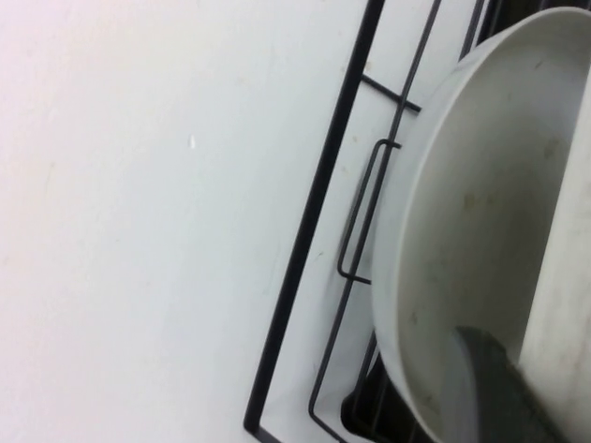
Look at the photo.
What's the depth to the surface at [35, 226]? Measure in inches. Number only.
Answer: 8.6
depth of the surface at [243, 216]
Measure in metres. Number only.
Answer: 0.279
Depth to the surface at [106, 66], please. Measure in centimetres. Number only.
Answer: 22.4
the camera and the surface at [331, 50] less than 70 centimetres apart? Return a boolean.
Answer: True
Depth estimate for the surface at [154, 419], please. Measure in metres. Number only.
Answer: 0.265
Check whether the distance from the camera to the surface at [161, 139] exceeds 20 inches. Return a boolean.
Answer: False
